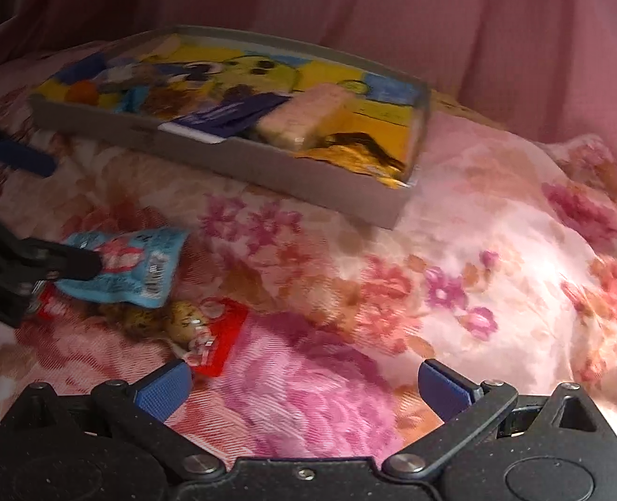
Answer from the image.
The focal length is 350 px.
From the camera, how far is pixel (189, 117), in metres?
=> The distance between the lens and pixel (189, 117) is 0.216 m.
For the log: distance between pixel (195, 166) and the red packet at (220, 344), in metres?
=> The estimated distance from the red packet at (220, 344) to pixel (195, 166) is 0.125 m.
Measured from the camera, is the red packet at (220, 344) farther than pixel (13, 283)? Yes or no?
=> Yes.
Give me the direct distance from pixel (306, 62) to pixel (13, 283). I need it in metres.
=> The vector from pixel (306, 62) to pixel (13, 283) has a length of 0.397 m.
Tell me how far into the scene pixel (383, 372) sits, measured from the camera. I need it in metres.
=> From the lens, pixel (383, 372) is about 0.206 m away.
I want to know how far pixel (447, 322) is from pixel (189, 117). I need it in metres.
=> Pixel (189, 117) lies at a distance from pixel (447, 322) of about 0.215 m.
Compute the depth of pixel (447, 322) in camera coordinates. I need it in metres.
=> As far as I can tell, pixel (447, 322) is 0.207 m from the camera.
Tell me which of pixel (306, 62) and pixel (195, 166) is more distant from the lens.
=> Depth comparison of pixel (306, 62) and pixel (195, 166): the farther is pixel (306, 62).
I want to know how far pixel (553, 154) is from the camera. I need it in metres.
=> The z-distance from the camera to pixel (553, 154) is 0.315 m.
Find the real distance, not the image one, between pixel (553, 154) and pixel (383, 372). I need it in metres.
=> The distance of pixel (553, 154) from pixel (383, 372) is about 0.315 m.
